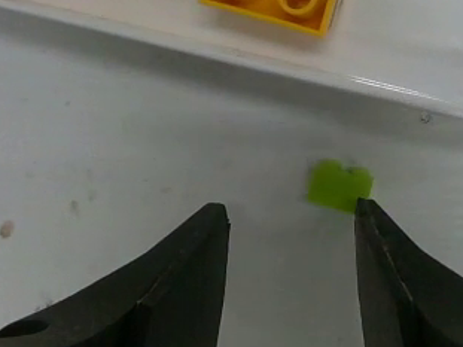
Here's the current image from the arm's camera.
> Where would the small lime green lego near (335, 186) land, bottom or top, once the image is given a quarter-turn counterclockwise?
Top
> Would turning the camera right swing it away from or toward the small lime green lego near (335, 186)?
Toward
